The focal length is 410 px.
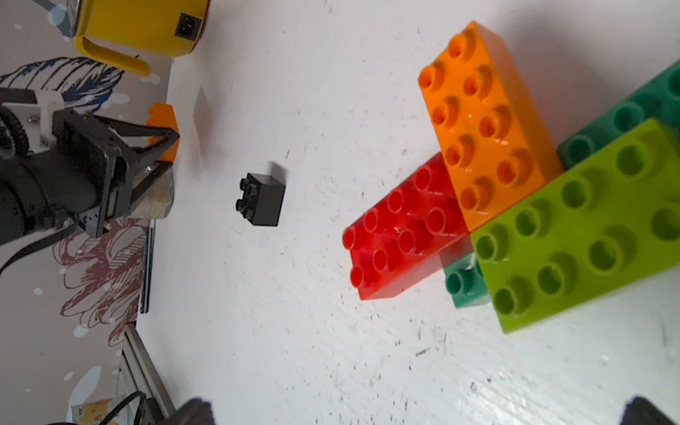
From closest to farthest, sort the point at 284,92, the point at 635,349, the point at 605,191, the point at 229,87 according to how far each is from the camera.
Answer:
the point at 605,191, the point at 635,349, the point at 284,92, the point at 229,87

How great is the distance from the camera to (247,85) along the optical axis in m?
0.417

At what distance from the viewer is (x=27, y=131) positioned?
0.422 meters

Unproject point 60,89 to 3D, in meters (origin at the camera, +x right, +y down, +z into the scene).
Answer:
(-0.399, -0.172, 0.684)

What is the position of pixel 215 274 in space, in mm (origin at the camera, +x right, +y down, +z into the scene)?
(-119, 56, 451)

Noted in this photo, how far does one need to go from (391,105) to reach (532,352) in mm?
142

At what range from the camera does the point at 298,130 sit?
0.324 metres

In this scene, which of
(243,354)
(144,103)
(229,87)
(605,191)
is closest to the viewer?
(605,191)

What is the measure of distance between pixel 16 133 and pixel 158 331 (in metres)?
0.300

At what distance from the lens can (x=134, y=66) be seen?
2.090ft

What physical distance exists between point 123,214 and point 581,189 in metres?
0.436

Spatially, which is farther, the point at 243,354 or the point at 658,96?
the point at 243,354

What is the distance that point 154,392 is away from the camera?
0.595 m

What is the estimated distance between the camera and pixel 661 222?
8.4 centimetres

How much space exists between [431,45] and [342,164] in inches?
3.67

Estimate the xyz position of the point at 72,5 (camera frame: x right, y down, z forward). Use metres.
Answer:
(-0.288, -0.217, 0.508)

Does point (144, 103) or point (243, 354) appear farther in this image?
point (144, 103)

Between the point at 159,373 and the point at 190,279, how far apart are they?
15.6 cm

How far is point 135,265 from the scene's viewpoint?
77.0cm

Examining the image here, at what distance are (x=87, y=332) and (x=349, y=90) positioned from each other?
2.229 ft

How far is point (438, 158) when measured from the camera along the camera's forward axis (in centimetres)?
14.8

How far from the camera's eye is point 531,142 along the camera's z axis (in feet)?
0.388

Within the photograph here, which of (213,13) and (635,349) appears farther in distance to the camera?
(213,13)
